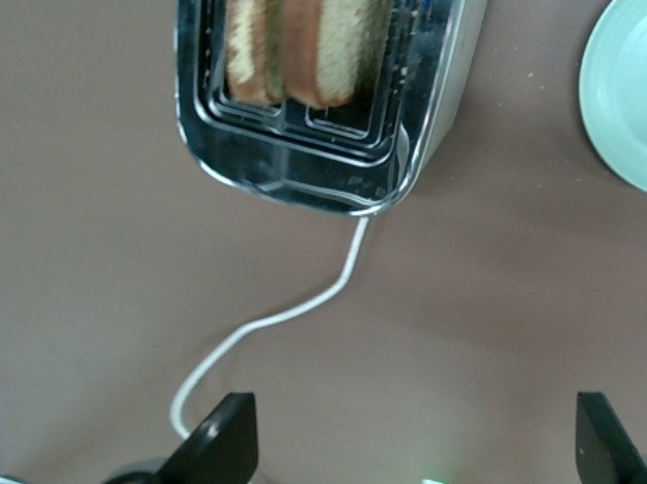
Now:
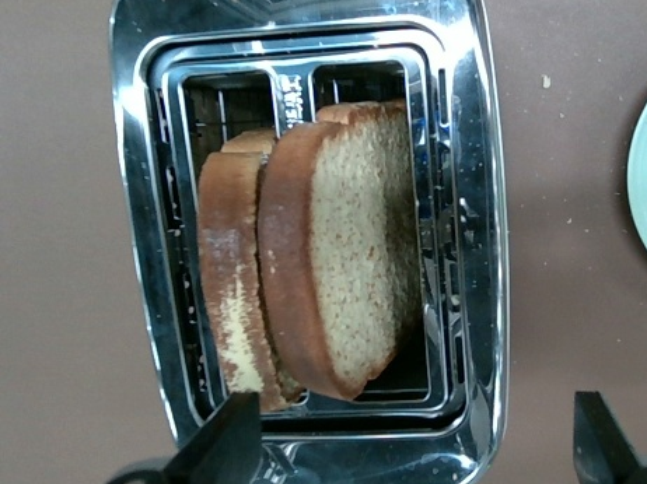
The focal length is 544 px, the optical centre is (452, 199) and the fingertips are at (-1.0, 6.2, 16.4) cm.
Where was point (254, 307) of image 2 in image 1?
[261, 10]
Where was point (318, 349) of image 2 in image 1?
[310, 56]
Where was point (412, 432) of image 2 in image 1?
[348, 158]
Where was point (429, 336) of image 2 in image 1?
[377, 92]
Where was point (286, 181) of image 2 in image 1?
out of view
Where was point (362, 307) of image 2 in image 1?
[342, 48]
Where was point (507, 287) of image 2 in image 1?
[445, 76]
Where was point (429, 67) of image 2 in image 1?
out of view
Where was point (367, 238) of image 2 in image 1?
out of view
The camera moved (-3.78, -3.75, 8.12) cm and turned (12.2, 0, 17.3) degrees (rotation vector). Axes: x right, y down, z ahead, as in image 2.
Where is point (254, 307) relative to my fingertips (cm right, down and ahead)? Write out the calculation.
Match in image 1: (261, 10)
Lens distortion: small
Corrected for the turn = (261, 10) rotated by (-12.2, 0, -17.3) degrees = (239, 193)
Disparity in y = 193 - 307 = -114 px
Pixels from centre = 193 - 199 = -6 px
Depth = (focal length * move down - pixels from centre * move ahead) / disparity = (544 * (-3.75) - (-6) * 8.12) / (-114) = (-2040 - (-48.72)) / (-114) = -1991.28 / (-114) = 17.5 cm
Right of the camera = (x - centre x) * depth / focal length = (254 - 452) * 17.5 / 544 = -6.4 cm
Down from the camera = (y - centre y) * depth / focal length = (307 - 199) * 17.5 / 544 = 3.5 cm
Offset = (right, down, depth) - fingertips = (-6.4, 3.5, 17.5) - (-1.0, 6.2, 16.4) = (-5.4, -2.7, 1.1) cm
Between the fingers? no
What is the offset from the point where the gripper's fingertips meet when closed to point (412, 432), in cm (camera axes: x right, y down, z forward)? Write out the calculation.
Match in image 1: (348, 158)
Lens distortion: small
Corrected for the turn = (348, 158) rotated by (-12.2, 0, -17.3) degrees = (357, 306)
Disparity in y = 306 - 432 = -126 px
Pixels from centre = 306 - 199 = 107 px
Depth = (focal length * move down - pixels from centre * move ahead) / disparity = (544 * (-3.75) - 107 * 8.12) / (-126) = (-2040 - 868.84) / (-126) = -2908.84 / (-126) = 23.1 cm
Right of the camera = (x - centre x) * depth / focal length = (412 - 452) * 23.1 / 544 = -1.7 cm
Down from the camera = (y - centre y) * depth / focal length = (432 - 199) * 23.1 / 544 = 9.9 cm
Offset = (right, down, depth) - fingertips = (-1.7, 9.9, 23.1) - (-1.0, 6.2, 16.4) = (-0.7, 3.7, 6.7) cm
Between the fingers? no
